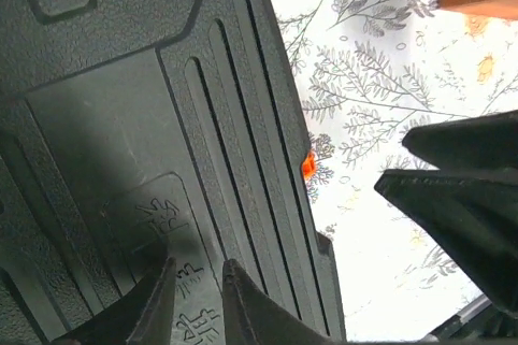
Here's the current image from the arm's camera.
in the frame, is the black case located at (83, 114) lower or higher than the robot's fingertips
higher

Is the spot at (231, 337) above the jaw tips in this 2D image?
no

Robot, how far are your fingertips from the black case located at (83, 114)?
approx 64 millimeters

